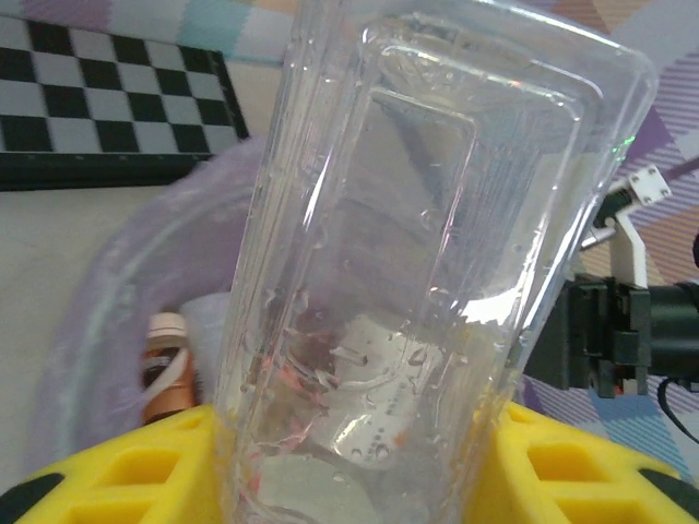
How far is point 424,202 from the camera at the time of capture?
7.1 cm

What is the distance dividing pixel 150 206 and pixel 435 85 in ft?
0.500

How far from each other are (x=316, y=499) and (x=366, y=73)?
0.240ft

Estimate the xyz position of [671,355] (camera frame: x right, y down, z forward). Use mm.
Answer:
(192, 54, 248)

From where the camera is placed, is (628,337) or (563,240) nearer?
(563,240)

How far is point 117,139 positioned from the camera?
0.452m

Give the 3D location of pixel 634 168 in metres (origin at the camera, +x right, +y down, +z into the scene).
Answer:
(0.411, -0.134, 0.600)

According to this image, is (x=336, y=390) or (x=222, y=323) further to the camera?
(x=222, y=323)

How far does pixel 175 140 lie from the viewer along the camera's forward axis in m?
0.490

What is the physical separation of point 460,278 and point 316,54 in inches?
1.73

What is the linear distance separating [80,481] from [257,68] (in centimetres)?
70.0

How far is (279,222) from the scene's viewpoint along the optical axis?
7.5cm

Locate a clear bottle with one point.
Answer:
(437, 251)

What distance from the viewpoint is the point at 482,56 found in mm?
67

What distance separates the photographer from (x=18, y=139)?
39.8 centimetres

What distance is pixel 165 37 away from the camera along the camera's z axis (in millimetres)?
582

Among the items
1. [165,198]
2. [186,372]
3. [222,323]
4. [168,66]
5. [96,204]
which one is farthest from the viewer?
[168,66]

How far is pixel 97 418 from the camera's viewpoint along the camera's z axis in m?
0.155
